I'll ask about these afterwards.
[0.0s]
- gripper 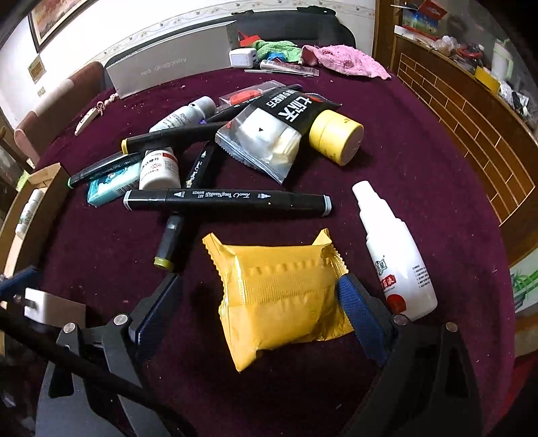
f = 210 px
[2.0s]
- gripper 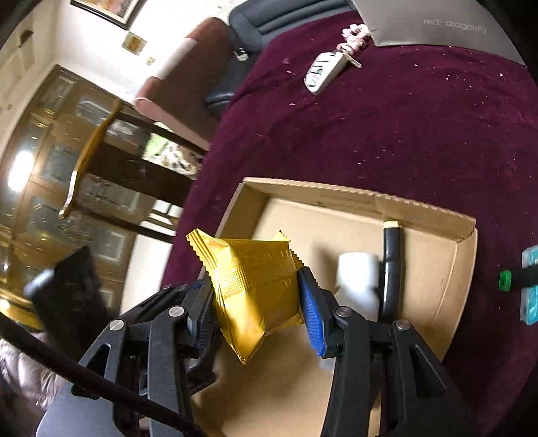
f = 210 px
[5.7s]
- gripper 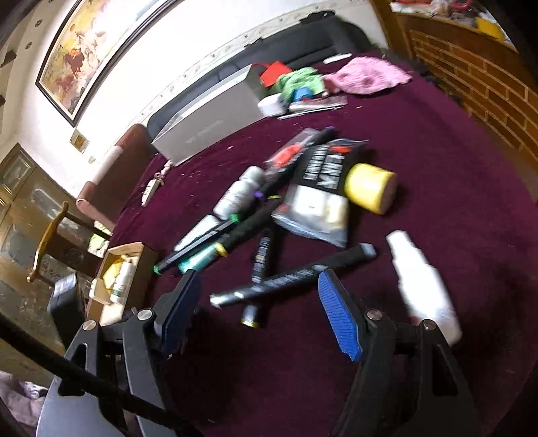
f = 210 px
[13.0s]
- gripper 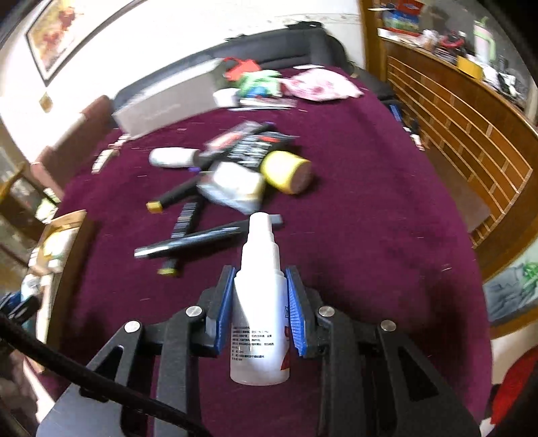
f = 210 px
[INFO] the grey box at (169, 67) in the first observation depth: 30.3 cm
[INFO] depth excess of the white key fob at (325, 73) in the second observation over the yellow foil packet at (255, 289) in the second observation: 12.9 cm
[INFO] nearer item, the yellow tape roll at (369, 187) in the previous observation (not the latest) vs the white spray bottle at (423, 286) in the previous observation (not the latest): The white spray bottle
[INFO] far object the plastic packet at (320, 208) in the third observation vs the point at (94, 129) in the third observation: The point at (94, 129) in the third observation
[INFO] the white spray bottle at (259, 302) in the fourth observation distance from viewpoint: 9.3 cm
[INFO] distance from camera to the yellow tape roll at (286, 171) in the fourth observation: 19.8 cm
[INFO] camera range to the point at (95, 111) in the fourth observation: 115.0 cm
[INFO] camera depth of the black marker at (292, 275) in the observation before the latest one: 16.4 cm
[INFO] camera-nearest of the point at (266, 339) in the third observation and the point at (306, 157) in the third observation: The point at (266, 339) in the third observation
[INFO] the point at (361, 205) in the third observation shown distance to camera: 16.9 cm
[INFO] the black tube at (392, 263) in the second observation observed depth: 11.4 cm
